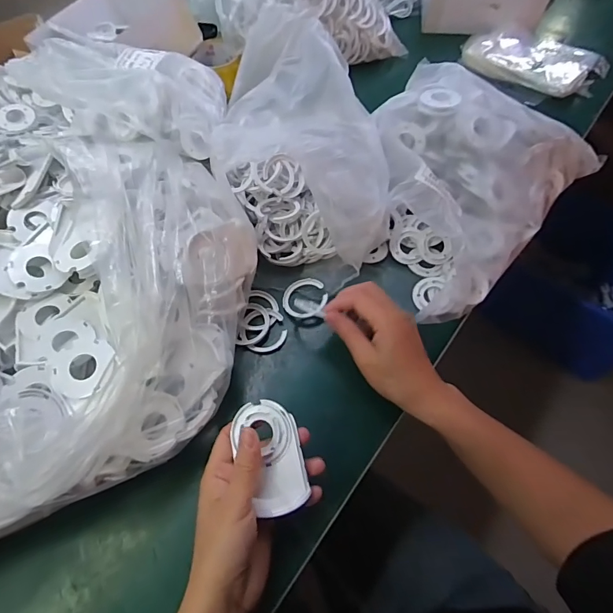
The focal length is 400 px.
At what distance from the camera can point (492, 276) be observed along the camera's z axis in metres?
0.46

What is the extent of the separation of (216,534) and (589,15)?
1186mm

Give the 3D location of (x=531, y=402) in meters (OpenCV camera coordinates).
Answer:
(0.658, 0.281, 1.293)

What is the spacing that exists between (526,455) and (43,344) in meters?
0.44

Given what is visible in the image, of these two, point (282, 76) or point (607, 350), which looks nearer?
point (282, 76)

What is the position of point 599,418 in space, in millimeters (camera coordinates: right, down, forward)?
(781, 297, 1195)

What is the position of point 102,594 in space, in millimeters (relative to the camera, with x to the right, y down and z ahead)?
(-164, 229, 315)

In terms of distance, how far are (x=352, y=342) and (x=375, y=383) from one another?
4.2cm

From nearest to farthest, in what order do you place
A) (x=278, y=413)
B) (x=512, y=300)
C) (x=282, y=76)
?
(x=278, y=413) → (x=282, y=76) → (x=512, y=300)

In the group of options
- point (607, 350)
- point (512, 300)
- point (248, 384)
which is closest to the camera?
point (248, 384)

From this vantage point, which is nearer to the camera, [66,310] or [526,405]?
[66,310]

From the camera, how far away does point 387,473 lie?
59.9 cm

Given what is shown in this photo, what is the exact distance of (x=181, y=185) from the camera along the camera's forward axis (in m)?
0.39

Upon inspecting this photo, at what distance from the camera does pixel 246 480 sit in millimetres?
298

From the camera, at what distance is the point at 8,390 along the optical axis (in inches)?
12.54

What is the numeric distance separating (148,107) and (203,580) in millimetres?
461

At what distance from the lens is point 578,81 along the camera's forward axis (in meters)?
0.66

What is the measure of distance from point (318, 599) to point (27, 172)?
0.62 meters

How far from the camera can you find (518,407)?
131.2 cm

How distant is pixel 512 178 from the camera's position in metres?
0.46

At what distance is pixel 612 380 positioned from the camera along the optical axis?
114.0 cm

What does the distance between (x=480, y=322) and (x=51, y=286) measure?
1243 millimetres

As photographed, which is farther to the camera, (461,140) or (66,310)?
(461,140)
